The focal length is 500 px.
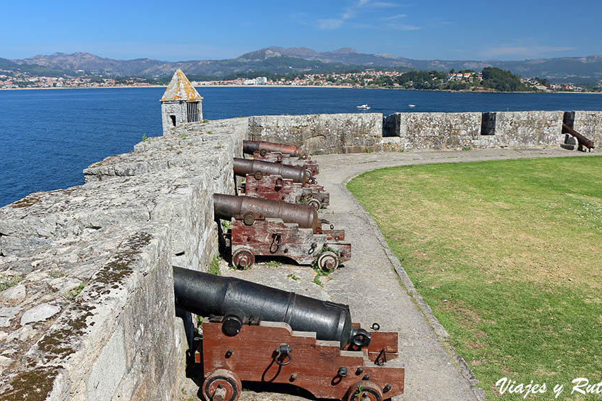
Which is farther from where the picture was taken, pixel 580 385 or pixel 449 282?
pixel 449 282

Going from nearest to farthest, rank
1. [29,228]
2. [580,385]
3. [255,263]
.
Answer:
[29,228], [580,385], [255,263]

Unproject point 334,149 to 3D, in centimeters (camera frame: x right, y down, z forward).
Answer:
(110, -166, 1633)

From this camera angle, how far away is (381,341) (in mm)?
4116

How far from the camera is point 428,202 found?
401 inches

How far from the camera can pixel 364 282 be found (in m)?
6.16

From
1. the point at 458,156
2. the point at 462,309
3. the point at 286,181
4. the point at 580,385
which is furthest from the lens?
the point at 458,156

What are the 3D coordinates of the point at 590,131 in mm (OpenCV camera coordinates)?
(10825, -2579, 18760)

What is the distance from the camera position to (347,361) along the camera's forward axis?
3695 mm

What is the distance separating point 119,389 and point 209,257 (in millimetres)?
3432

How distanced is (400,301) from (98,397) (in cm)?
415

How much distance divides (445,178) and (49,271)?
1137cm

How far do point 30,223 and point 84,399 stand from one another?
2019 millimetres

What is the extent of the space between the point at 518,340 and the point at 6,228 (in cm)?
453

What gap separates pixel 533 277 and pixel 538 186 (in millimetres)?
6313

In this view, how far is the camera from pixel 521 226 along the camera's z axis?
8.54m

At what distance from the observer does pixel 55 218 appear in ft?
11.4

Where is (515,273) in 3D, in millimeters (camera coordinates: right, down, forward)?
(2797, 947, 6475)

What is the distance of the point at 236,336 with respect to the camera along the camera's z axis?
3574 millimetres

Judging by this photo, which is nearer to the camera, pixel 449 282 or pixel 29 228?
pixel 29 228

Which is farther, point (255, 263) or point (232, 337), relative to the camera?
point (255, 263)

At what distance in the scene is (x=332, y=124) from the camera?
16034 mm

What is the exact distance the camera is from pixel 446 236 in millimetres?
7976
